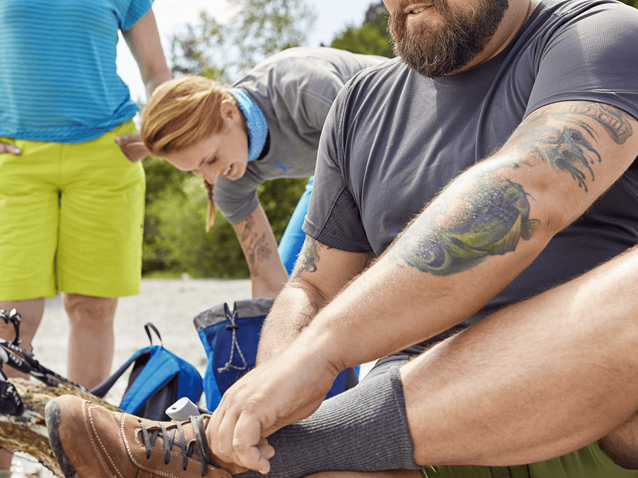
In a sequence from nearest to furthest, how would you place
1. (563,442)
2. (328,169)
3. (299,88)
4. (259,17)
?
(563,442) → (328,169) → (299,88) → (259,17)

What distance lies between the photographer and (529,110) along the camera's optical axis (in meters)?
1.52

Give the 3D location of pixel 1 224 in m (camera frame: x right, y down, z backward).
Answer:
(-1.32, -0.06, -3.00)

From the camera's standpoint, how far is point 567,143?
4.55 ft

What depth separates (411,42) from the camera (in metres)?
1.82

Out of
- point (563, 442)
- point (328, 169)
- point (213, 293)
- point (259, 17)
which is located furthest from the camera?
point (259, 17)

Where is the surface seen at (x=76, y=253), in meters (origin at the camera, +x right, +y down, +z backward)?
(-1.05, 0.06, -3.12)

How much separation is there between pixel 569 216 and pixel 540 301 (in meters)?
0.18

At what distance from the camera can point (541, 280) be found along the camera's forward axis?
5.20 ft

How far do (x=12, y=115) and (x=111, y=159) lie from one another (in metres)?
0.44

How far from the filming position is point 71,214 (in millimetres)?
3100

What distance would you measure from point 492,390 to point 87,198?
7.42 feet

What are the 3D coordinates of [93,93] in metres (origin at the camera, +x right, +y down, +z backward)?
(-0.97, -0.63, -3.10)

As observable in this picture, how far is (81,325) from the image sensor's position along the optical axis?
3156mm

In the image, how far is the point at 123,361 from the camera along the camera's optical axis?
6.67 metres

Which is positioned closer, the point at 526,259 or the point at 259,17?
the point at 526,259

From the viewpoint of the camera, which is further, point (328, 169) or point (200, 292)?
point (200, 292)

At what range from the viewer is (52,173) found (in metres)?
3.04

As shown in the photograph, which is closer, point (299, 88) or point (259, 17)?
point (299, 88)

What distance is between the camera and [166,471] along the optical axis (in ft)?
4.96

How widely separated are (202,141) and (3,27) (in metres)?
0.97

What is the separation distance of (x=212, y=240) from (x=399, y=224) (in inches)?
491

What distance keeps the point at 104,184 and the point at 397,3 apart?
176cm
